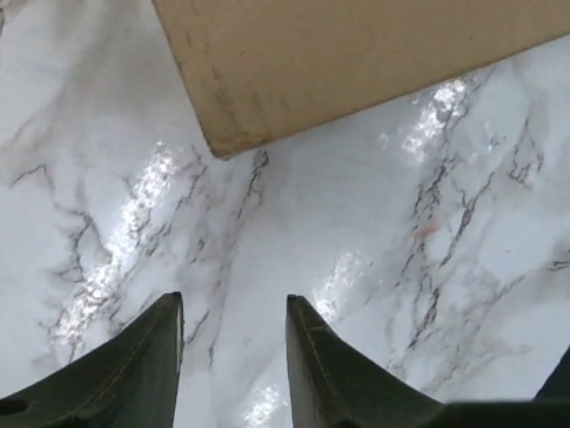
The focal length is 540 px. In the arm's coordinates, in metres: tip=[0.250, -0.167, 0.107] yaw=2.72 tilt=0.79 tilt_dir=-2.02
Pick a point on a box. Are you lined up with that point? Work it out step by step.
Box: pixel (309, 13)
Going straight down, the gripper lands at: (236, 263)
Offset right in the image ≈ 0.019 m
Offset up in the image ≈ 0.074 m
Image right, in the arm's axes = (cos(yaw), sin(yaw)) = (cos(2.72), sin(2.72)) = (-0.912, 0.409)
Image up, in the arm's axes = (-sin(yaw), cos(yaw)) = (-0.409, -0.912)
Move = offset right × image right + offset up × image up = 0.019 × (-0.912, 0.409) + 0.074 × (-0.409, -0.912) = (-0.048, -0.060) m
New position = tip + move = (0.250, -0.167) + (-0.048, -0.060) = (0.202, -0.227) m
Length of the move = √((-0.048)² + (-0.060)²) = 0.077 m
Lined up (within 0.02 m)? 0.077 ≥ 0.02, so no
